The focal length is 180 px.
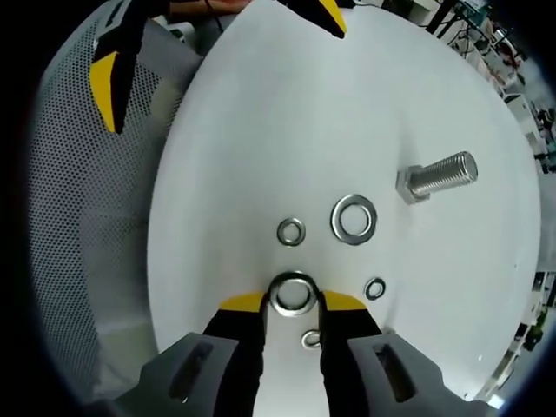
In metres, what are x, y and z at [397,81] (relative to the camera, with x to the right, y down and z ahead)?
(0.122, -0.142, 0.132)

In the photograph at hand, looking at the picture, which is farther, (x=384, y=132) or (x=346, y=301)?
(x=384, y=132)

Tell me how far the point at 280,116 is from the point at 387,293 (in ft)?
0.539

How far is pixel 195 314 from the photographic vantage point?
123mm

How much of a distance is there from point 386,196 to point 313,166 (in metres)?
0.061

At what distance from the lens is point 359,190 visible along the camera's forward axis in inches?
4.98

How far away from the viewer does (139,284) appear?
0.431ft

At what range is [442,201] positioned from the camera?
125 mm

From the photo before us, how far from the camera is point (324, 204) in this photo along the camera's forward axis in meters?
0.126

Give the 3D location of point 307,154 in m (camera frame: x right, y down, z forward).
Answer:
(0.017, -0.043, 0.128)

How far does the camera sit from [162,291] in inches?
4.89

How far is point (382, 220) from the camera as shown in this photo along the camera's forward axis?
0.125 meters

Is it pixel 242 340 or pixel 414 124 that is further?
pixel 414 124

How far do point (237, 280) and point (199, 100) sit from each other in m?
0.157

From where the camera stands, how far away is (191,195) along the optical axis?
128 millimetres

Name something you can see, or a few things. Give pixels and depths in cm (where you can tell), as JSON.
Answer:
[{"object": "large upright bolt", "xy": [439, 176], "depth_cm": 8.3}, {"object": "large washer", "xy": [291, 294], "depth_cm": 12.3}, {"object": "mesh chair", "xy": [78, 217]}]

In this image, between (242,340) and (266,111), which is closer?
(242,340)

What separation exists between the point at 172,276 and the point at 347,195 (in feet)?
0.496
